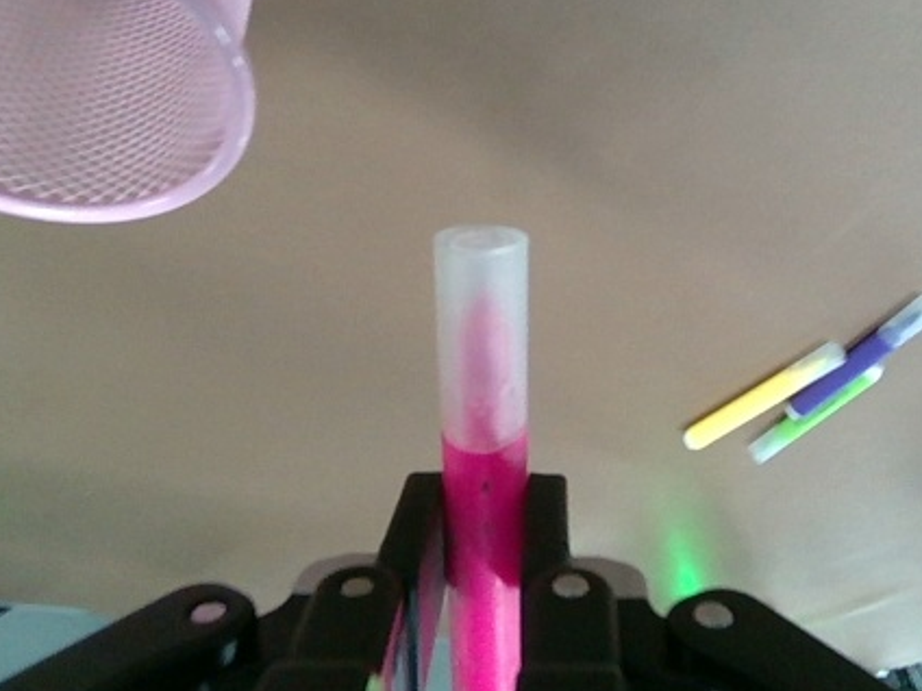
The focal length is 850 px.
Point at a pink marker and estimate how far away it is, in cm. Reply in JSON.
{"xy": [479, 261], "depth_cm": 13.1}
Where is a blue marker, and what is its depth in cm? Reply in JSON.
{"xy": [901, 329], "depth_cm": 48.8}
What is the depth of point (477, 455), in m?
0.142
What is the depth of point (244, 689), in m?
0.108
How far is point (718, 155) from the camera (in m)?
0.361
